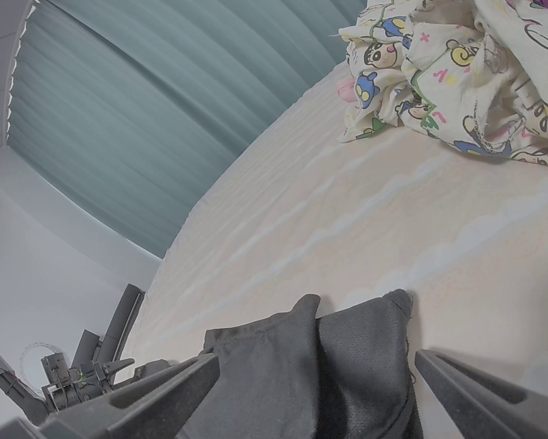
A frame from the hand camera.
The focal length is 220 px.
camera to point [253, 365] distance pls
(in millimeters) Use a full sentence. The scene depth at point [253, 365] is 141 millimeters.
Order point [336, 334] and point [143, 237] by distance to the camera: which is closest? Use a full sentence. Comparing how far point [336, 334] and point [143, 237] are from the camera, the nearer is point [336, 334].
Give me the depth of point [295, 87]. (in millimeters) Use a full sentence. In this image, the depth of point [295, 87] is roughly 1267 millimeters.
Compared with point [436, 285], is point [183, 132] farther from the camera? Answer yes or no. yes
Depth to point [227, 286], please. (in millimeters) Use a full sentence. The estimated depth of point [227, 286] from the camera is 292 millimeters.
